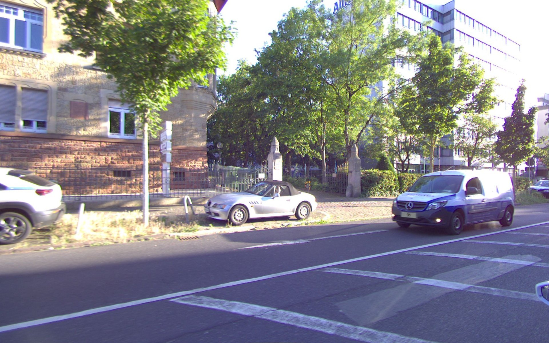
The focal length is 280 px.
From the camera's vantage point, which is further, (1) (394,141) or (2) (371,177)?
(1) (394,141)

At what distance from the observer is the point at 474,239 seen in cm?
661

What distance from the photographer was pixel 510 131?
786 inches

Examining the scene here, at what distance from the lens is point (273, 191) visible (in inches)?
357

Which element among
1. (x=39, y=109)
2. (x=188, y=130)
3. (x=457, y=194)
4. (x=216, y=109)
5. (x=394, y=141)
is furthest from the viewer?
(x=394, y=141)

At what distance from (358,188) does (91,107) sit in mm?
15636

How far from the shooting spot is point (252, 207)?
887 cm

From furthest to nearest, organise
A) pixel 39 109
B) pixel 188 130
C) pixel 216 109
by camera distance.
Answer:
pixel 216 109 → pixel 188 130 → pixel 39 109

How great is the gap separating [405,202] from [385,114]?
517 inches

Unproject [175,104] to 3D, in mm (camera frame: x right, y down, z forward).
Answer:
(-6466, -4231, 17925)

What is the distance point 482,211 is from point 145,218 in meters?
9.99

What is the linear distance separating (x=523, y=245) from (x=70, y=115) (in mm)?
17453

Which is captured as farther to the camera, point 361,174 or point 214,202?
point 361,174

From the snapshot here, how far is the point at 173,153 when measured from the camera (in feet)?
58.6

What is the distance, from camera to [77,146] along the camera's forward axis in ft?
44.6

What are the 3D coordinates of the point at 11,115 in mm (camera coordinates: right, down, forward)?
(-11842, -2503, 12550)

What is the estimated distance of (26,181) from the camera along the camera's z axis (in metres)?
6.27

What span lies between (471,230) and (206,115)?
1685 centimetres

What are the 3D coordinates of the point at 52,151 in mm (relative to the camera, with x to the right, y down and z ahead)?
(-10426, -1014, 13116)

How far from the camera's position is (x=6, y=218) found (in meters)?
6.05

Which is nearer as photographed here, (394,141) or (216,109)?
(216,109)

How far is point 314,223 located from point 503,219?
21.2 ft

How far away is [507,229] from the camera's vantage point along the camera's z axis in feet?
26.1
